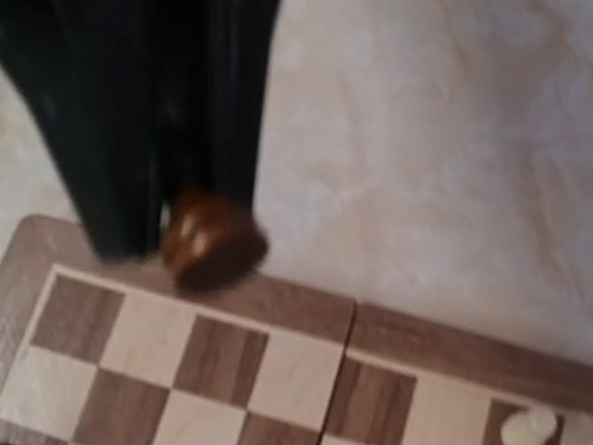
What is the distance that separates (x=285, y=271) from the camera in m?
0.34

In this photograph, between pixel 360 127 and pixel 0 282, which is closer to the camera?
pixel 0 282

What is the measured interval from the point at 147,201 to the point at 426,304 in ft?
0.77

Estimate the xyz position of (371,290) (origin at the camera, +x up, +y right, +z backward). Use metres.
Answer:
(-0.029, 0.032, -0.339)

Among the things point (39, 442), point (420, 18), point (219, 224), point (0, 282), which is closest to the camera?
point (219, 224)

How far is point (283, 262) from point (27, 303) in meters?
0.11

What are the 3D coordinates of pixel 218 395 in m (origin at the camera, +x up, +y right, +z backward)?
(-0.064, -0.029, -0.293)

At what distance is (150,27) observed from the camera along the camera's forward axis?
4.47 inches

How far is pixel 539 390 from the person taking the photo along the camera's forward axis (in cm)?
29.6

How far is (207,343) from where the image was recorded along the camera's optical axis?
0.30 m

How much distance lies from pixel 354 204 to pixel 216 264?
24.5 cm

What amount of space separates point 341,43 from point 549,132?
0.366 ft

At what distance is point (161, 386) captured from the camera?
0.965ft

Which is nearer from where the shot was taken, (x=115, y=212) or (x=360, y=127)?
(x=115, y=212)

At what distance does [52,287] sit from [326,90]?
0.16 m

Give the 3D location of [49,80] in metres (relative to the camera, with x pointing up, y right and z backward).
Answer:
(0.023, -0.041, -0.128)

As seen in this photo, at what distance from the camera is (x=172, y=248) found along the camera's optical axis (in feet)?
0.37

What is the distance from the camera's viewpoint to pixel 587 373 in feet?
0.98

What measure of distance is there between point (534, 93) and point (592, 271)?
3.79 inches

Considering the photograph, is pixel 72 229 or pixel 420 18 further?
pixel 420 18

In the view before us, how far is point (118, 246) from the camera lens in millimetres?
120

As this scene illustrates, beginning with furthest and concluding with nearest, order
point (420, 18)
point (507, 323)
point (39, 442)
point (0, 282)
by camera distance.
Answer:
point (420, 18), point (507, 323), point (0, 282), point (39, 442)

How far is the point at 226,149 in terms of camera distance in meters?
0.12
